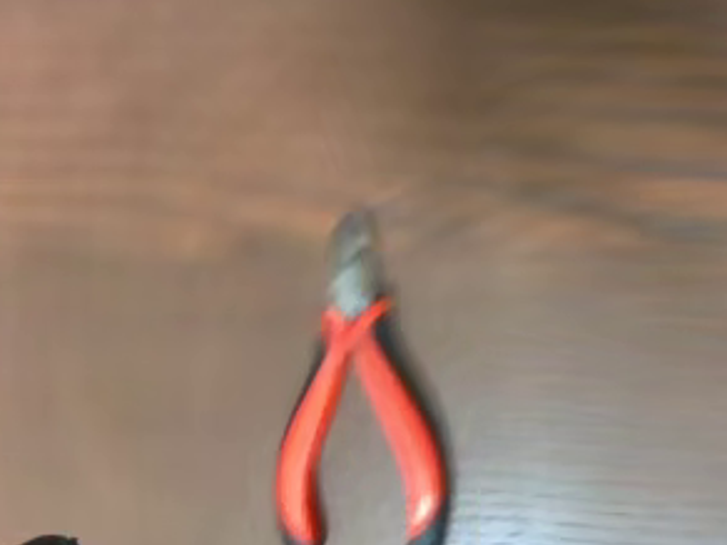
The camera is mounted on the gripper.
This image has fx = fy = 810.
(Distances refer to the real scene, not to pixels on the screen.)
point-to-point distance the spot at pixel (227, 83)–the spot at pixel (85, 33)	5.5 centimetres.
depth of the spot at pixel (267, 158)	27.9 centimetres.
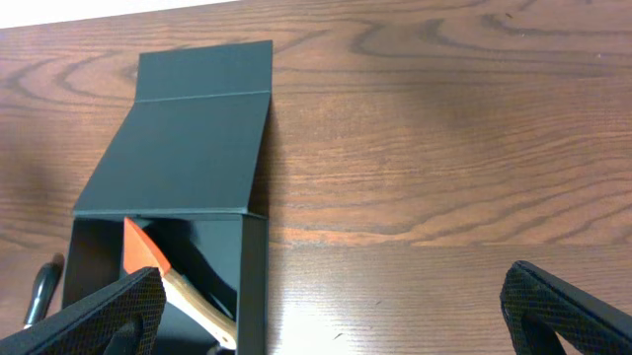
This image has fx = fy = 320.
point-to-point distance the spot at pixel (102, 120)–the spot at pixel (38, 148)	10.8 centimetres.
depth of the spot at pixel (170, 310)	9.2 centimetres.
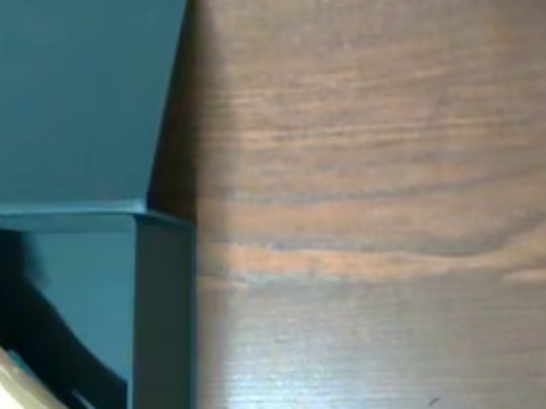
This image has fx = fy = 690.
point-to-point distance the spot at pixel (169, 9)–the spot at pixel (20, 218)	14.1 centimetres.
depth of the spot at pixel (66, 317)	40.1 centimetres.
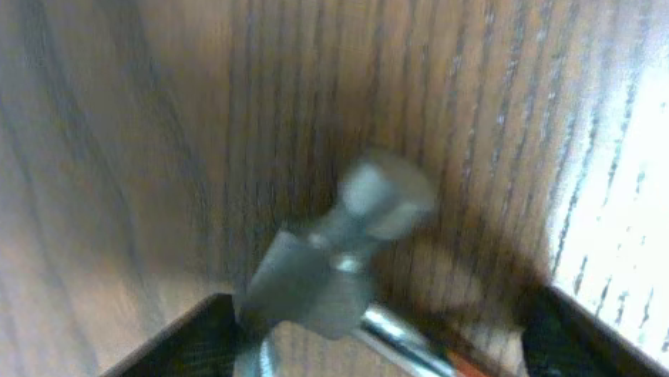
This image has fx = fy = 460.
point-to-point distance the spot at pixel (456, 2)–the spot at pixel (101, 252)	10.1 centimetres.
depth of the spot at pixel (456, 2)	7.6 centimetres.
